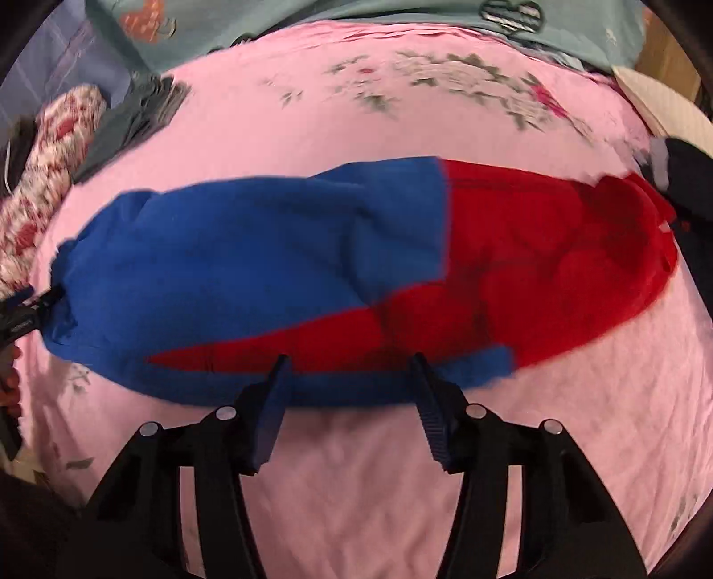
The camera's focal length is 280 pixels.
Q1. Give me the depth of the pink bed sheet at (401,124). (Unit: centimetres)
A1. 19.1 centimetres

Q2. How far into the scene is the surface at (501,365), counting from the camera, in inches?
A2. 4.4 inches

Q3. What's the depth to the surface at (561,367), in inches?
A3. 4.1 inches

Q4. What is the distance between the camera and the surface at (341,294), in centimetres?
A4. 13.2 centimetres

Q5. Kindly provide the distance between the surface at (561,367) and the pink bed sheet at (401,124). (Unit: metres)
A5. 0.203 metres

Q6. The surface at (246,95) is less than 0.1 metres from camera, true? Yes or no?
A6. no

